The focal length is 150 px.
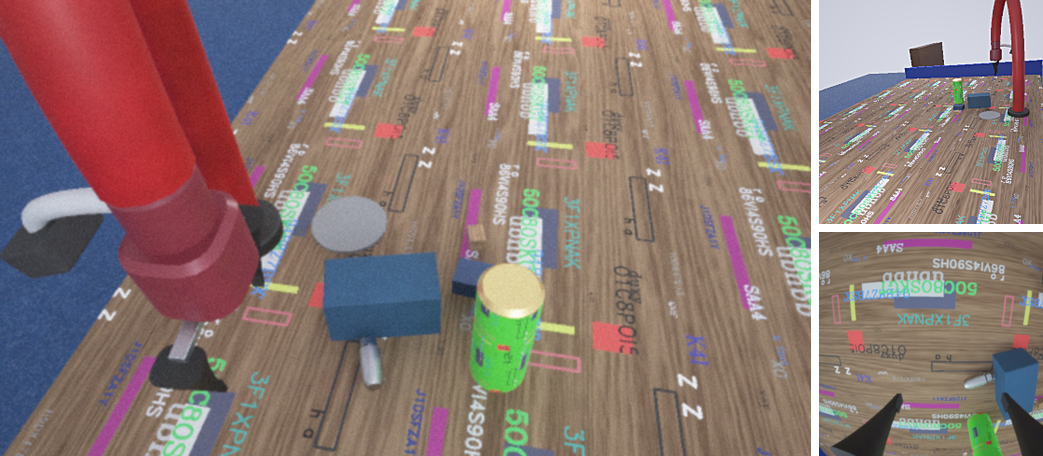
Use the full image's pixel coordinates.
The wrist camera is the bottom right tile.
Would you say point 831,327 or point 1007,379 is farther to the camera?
point 831,327

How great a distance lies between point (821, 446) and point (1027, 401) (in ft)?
2.599

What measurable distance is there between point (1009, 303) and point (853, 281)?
260mm

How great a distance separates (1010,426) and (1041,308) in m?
0.304

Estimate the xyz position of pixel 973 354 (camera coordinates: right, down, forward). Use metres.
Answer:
(0.072, 0.018, 0.251)

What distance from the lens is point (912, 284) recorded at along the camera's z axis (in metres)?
0.216

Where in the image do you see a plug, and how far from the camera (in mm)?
(978,380), 247 mm

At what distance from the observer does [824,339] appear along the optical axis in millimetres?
259

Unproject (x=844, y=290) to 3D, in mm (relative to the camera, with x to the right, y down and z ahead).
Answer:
(-152, -91, 223)

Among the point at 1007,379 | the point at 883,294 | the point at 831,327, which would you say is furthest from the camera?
the point at 831,327

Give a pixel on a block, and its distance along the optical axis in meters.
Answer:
[1015,378], 0.193 meters

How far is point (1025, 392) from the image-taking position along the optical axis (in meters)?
0.203

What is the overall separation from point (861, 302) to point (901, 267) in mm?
87

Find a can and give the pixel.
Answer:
[984, 441]

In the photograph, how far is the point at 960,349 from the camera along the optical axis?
249 mm

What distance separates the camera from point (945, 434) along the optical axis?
0.334 metres

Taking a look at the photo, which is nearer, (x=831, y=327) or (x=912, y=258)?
(x=912, y=258)

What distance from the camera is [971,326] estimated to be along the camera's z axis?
234mm

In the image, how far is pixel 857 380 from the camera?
28.7cm

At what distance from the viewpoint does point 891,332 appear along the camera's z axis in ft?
0.806
